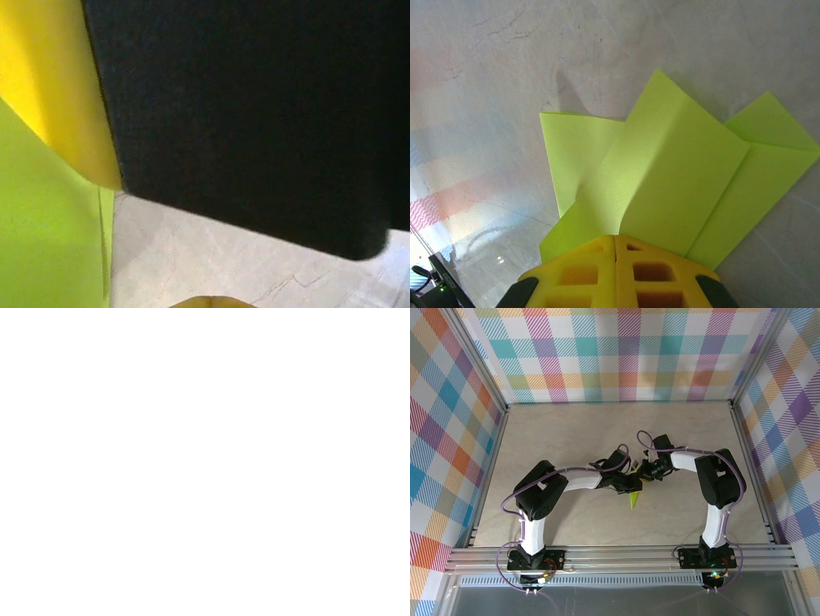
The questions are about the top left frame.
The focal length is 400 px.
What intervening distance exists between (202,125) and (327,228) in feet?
0.065

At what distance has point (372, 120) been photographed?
4.2 cm

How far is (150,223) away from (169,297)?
2.6 cm

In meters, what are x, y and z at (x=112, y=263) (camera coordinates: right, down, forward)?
(-0.024, 0.028, 0.101)

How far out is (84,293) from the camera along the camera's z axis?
96 mm

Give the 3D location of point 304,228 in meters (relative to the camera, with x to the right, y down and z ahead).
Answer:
(0.012, 0.009, 0.049)

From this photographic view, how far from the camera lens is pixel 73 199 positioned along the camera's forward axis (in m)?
0.090

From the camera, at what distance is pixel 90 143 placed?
0.051 meters

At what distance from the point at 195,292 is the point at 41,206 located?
0.062 meters

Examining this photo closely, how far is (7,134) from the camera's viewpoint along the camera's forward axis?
7.7 cm

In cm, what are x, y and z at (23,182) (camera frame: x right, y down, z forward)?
(-3.7, 0.6, 8.1)

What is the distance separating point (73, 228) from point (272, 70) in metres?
0.067

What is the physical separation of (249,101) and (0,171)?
5.6 centimetres

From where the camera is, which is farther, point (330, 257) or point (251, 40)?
point (330, 257)

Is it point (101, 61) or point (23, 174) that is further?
point (23, 174)

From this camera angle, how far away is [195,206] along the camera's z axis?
0.051 meters

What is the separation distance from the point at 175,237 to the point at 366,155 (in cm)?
7.9

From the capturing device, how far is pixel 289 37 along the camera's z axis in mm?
40

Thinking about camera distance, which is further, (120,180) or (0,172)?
(0,172)

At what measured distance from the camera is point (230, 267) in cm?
13.7

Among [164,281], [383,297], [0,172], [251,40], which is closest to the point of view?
[251,40]

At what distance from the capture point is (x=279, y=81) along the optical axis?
0.138 ft

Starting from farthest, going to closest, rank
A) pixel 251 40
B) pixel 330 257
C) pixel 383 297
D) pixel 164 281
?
pixel 383 297, pixel 330 257, pixel 164 281, pixel 251 40
